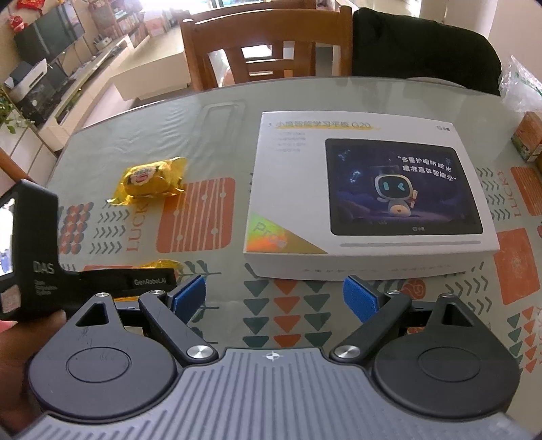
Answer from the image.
Prompt: camera to pixel [456, 202] distance pls
Response: 20.2 cm

Prompt: Depth reading at pixel [220, 183]?
Response: 33.0 cm

Prompt: What's the distance to pixel [244, 282] from the camera position?
Response: 26.4 cm

Prompt: Give me the depth of pixel [320, 301].
Response: 24.5 cm

